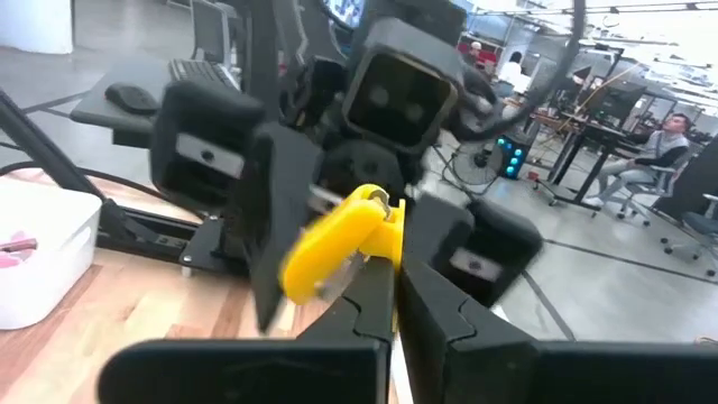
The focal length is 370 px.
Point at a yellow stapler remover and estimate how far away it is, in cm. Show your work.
Pixel: (360, 228)
Edges: (282, 262), (404, 219)
Apparent size = sqrt((404 - 282)^2 + (262 - 219)^2) = 129 px
Physical size: about 3.6 cm
Depth = focal length * physical size / apparent size = 370 * 3.6 / 129 = 10.3 cm
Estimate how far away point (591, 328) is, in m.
2.26
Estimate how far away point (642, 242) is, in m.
3.94
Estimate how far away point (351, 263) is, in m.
0.10
